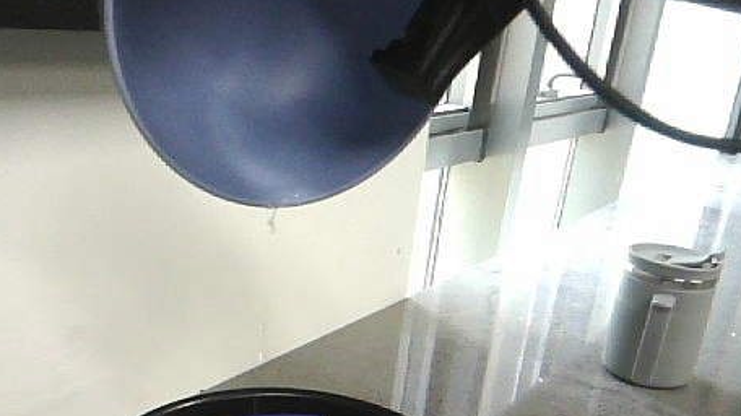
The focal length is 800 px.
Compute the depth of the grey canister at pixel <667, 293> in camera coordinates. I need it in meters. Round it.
0.74 m.
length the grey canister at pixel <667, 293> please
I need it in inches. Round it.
6 in.
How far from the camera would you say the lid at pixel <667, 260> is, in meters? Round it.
0.78 m.
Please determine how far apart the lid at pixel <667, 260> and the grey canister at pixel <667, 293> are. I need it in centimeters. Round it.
5 cm.
